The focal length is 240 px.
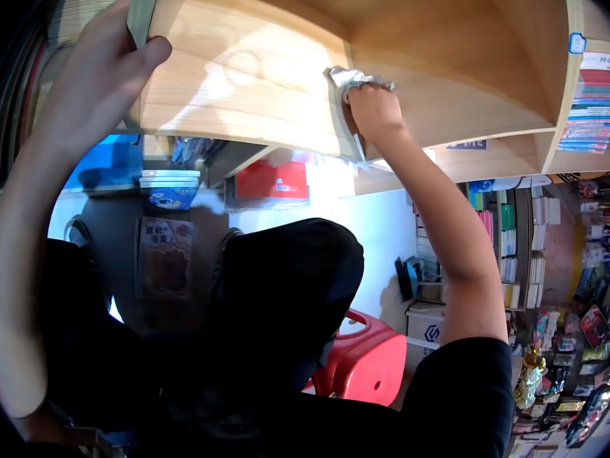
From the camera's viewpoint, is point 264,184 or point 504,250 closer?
point 264,184

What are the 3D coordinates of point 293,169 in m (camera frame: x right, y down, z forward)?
(-0.030, -0.157, 0.607)

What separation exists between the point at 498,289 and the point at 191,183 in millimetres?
604

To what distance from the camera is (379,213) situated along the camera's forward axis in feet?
4.32

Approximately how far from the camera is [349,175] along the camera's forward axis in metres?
1.18

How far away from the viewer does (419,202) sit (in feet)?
0.98

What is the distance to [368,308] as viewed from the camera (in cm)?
119.8

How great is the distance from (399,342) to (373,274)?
0.71 meters

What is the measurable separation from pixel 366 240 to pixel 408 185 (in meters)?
0.96

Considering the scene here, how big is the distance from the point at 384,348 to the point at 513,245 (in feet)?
3.91

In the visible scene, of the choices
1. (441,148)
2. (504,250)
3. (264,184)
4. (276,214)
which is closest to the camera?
(264,184)

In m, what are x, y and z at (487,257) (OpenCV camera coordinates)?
(0.243, 0.038, 0.241)

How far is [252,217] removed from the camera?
0.80m

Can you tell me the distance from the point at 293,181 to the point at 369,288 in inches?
33.56

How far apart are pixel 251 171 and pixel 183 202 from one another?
0.692ft

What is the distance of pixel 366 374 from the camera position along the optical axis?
464 mm

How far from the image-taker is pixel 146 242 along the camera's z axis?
49.5cm

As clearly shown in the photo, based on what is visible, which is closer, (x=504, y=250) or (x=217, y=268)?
(x=217, y=268)

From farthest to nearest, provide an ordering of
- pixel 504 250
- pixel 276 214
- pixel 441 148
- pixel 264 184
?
pixel 504 250
pixel 276 214
pixel 441 148
pixel 264 184

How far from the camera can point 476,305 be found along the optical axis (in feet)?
0.71

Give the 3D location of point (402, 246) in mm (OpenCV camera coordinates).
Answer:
(628, 110, 1415)

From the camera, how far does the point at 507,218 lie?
3.360 feet
